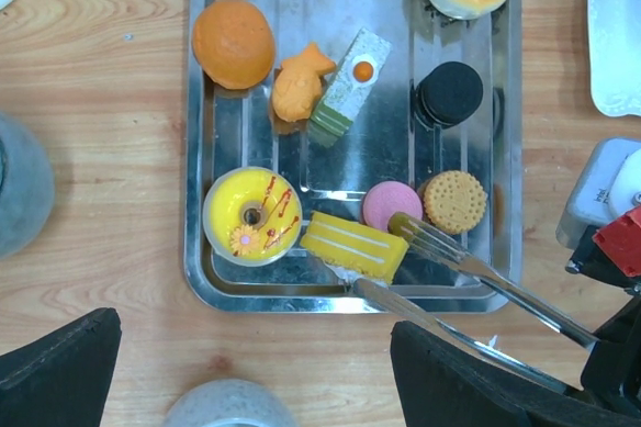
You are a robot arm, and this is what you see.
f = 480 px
- From the camera's view, is the claim 'the orange cake located at (233, 43) is not left of the pink macaron located at (389, 200)' mistaken?
= yes
- Where, left or right, would the black tart located at (449, 93) be in a left-right mirrored copy of the picture?
= left
- If the green-layered slice located at (347, 72) were nudged slightly to the left in the image, would the gap between it and the orange cake located at (233, 43) in the photo shrink?
= yes
- Looking at a transparency of this image from the side where it reads correctly, is the black tart located at (449, 93) to the left or right?
= right
